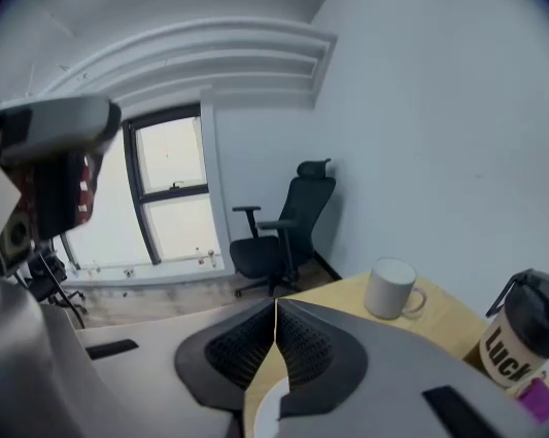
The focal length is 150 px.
Query: The surface at 148,196 is how far from the camera (m)? Round it. Tell me briefly.
Result: 1.5 meters from the camera.
Query: How far into the scene is the surface at 205,226, counting from the camera (m)? Round it. Tell me briefly.
Result: It's about 1.8 meters away.
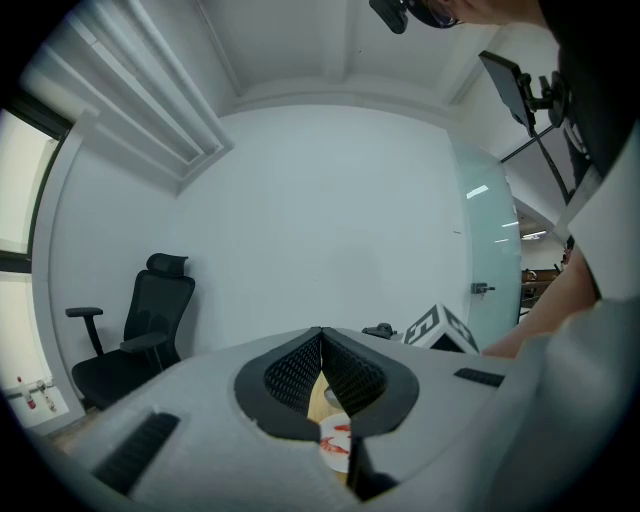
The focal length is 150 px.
Query: The surface at 298,172 is how far from the camera (m)? Round it. Tell me briefly.
Result: 1.0 meters from the camera.
Query: How far into the scene is the surface at 388,140, counting from the camera (m)? Round it. Tell me briefly.
Result: It's about 1.0 meters away.
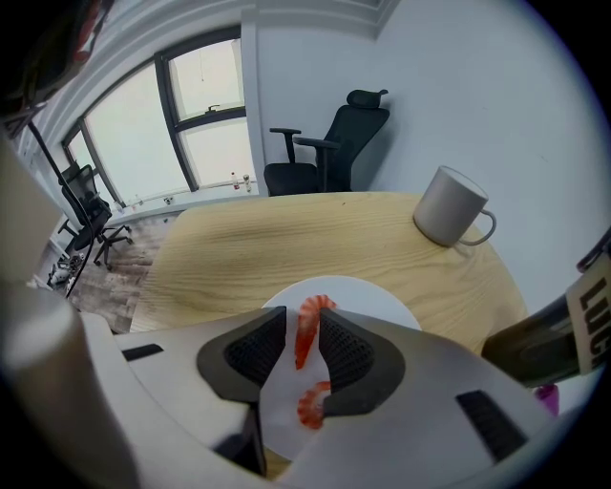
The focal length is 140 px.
Query: The orange shrimp at 305,337 is how far from the camera (m)? Round it. Tell me briefly.
Result: 0.1 meters from the camera.
Query: How far into the scene is the surface at 402,179, counting from the camera (m)? Round it. Tell me briefly.
Result: It's about 0.8 meters away.
